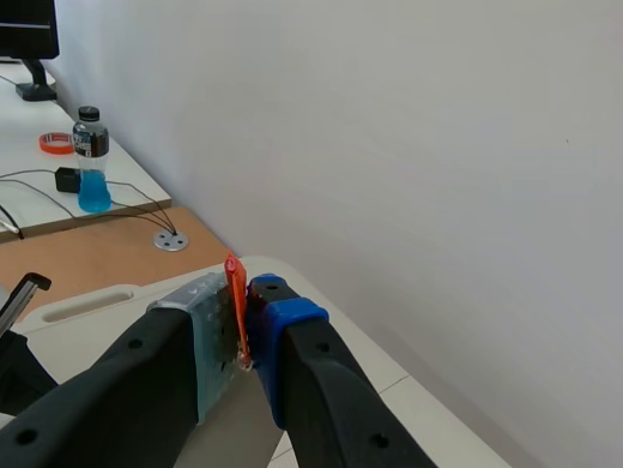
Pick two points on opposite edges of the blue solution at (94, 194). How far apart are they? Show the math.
True size ≈ 8.8 cm
Endpoints: (94, 171), (94, 211)
Apparent size = 211 − 171 = 40 px
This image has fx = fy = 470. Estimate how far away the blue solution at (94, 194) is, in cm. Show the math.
Depth = focal length × true size / apparent size = 470 × 8.8 / 40 = 103.4 cm
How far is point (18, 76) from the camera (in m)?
1.492
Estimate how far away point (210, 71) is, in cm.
90.1
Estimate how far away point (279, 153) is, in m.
0.815
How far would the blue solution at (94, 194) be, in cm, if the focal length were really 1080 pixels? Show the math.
Depth = focal length × true size / apparent size = 1080 × 8.8 / 40 = 237.6 cm
